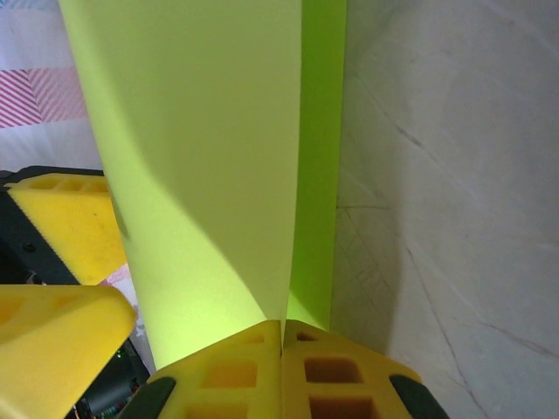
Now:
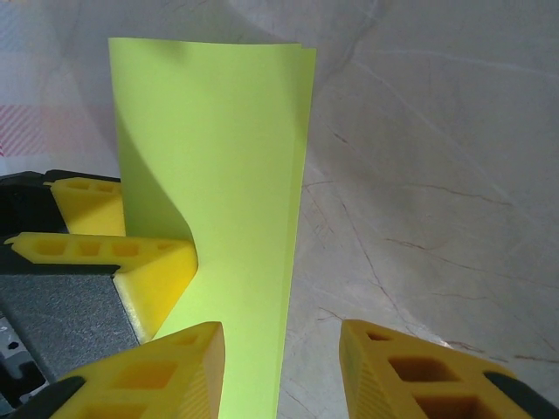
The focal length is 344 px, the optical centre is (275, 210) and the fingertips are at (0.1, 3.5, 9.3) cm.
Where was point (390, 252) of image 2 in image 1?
[495, 348]
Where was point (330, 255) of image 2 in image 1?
[382, 317]
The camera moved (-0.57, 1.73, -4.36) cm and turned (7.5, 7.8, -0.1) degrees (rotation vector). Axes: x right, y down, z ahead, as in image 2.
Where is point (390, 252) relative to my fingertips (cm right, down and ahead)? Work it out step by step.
Match in image 1: (495, 348)
Lens distortion: small
With the camera's turn undone = (495, 348) rotated by (-7.5, -7.8, 0.1) degrees = (445, 391)
Shift in y = 391 - 252 = 139 px
Pixels from centre = 391 - 210 = 181 px
Depth = (focal length · move down - pixels from centre · move ahead) / shift = (344 · 1.73 - 181 · (-4.36)) / 139 = (595.12 - (-789.16)) / 139 = 1384.28 / 139 = 10.0 cm
Right of the camera = (x - centre x) · depth / focal length = (390 - 275) · 10.0 / 344 = 3.3 cm
Down from the camera = (y - centre y) · depth / focal length = (252 - 210) · 10.0 / 344 = 1.2 cm
From the fingertips = (right, down, depth) - fingertips = (3.3, 1.2, 10.0) - (0.1, 3.5, 9.3) = (3.2, -2.3, 0.7) cm
Between the fingers? no
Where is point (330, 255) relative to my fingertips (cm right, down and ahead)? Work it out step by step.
Match in image 1: (382, 317)
Lens distortion: small
With the camera's turn undone = (382, 317) rotated by (-7.5, -7.8, 0.1) degrees = (336, 364)
Shift in y = 364 - 255 = 109 px
Pixels from centre = 364 - 210 = 154 px
Depth = (focal length · move down - pixels from centre · move ahead) / shift = (344 · 1.73 - 154 · (-4.36)) / 109 = (595.12 - (-671.44)) / 109 = 1266.56 / 109 = 11.6 cm
Right of the camera = (x - centre x) · depth / focal length = (330 - 275) · 11.6 / 344 = 1.9 cm
Down from the camera = (y - centre y) · depth / focal length = (255 - 210) · 11.6 / 344 = 1.5 cm
From the fingertips = (right, down, depth) - fingertips = (1.9, 1.5, 11.6) - (0.1, 3.5, 9.3) = (1.8, -2.0, 2.3) cm
Between the fingers? no
